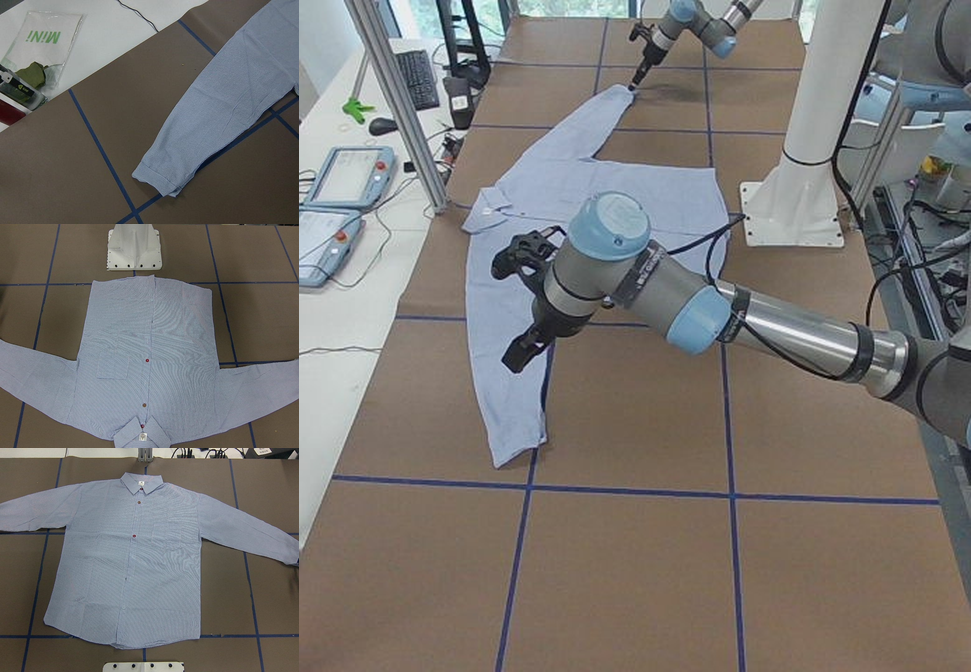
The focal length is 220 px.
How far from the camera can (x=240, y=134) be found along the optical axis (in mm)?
515

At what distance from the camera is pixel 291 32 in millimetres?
596

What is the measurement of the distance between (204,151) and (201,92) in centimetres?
15.7

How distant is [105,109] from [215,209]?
37.0 centimetres

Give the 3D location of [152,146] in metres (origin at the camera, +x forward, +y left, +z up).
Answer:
(0.538, -0.007, -0.081)

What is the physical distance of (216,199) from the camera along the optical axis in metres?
0.47

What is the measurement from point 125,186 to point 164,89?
270 mm

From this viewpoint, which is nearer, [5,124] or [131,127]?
[131,127]

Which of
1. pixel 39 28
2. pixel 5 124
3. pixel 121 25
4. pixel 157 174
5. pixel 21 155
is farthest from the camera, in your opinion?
pixel 39 28

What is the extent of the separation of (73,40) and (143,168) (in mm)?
624

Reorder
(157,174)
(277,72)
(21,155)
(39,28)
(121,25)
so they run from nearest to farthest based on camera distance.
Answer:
(157,174)
(277,72)
(21,155)
(121,25)
(39,28)

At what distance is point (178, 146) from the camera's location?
0.53 metres

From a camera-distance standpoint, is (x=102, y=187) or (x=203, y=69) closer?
(x=102, y=187)

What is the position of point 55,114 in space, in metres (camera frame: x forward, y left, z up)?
(0.627, 0.271, -0.002)

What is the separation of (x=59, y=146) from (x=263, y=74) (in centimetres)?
56.8

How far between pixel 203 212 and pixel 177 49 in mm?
438

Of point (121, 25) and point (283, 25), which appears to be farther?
point (121, 25)

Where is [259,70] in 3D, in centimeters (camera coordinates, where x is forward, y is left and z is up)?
(56.9, -28.9, 11.3)

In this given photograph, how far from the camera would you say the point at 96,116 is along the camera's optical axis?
1.973 feet

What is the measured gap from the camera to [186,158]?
50.5 cm

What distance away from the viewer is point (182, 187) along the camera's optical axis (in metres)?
0.49

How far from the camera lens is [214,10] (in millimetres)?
672

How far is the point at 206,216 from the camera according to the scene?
1.514 ft
